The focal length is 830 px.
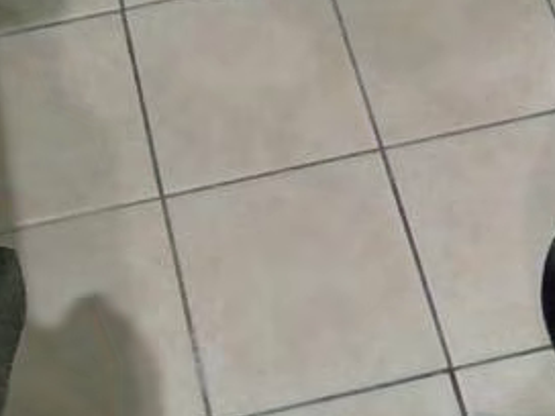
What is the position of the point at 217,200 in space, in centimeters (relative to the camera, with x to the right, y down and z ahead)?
(-5.1, -0.6, 68.0)

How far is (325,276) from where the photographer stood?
659mm

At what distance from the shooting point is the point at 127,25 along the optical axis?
745mm

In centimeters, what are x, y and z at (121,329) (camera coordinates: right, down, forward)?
(-12.3, 9.5, 63.9)

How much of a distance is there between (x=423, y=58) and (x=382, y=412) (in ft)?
1.029

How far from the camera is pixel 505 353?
64.2cm

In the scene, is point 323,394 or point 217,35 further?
point 217,35

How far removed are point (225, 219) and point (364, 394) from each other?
178 millimetres

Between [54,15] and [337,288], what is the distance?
0.366 m

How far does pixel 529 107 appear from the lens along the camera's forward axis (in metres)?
0.722

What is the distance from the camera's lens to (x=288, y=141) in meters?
0.702

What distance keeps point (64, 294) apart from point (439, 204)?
12.39 inches

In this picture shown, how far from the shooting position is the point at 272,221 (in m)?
0.675

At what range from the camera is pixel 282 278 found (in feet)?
2.158

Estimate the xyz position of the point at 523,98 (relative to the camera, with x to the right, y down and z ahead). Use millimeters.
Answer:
(213, -95, 724)

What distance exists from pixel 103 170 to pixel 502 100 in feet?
1.153

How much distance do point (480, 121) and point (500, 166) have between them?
0.044 m

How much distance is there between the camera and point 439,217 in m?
0.680

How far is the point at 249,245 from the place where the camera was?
0.667m
